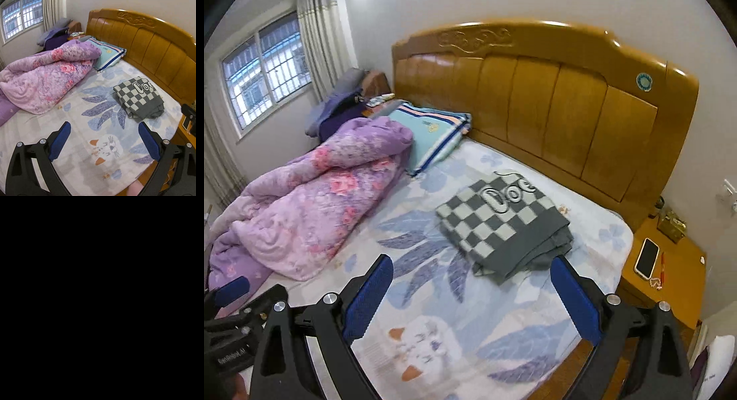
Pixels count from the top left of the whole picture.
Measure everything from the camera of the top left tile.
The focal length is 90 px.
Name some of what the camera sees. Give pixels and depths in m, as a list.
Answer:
- bed (29, 120): 0.566 m

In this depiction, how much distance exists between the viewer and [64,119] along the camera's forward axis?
0.591 meters

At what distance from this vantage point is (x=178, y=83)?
0.562 m

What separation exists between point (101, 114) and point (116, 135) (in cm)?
17.3

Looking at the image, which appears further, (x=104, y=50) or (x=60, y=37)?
(x=60, y=37)

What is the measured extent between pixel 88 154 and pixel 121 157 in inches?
7.58

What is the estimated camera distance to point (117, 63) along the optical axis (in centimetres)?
95.0

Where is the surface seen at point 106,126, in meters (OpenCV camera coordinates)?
(0.052, 0.184, 0.566)

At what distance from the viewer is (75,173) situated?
14.87 inches

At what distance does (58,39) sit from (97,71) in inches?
56.47

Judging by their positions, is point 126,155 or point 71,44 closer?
point 126,155

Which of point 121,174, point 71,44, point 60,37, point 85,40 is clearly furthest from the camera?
point 60,37

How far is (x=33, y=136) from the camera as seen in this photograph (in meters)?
0.492

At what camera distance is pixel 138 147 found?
47.8cm

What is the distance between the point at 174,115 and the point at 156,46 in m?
0.625

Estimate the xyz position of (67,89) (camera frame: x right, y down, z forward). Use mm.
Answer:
(-234, -61, 676)

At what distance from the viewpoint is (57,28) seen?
1.620 m

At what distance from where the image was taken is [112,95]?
71.3cm
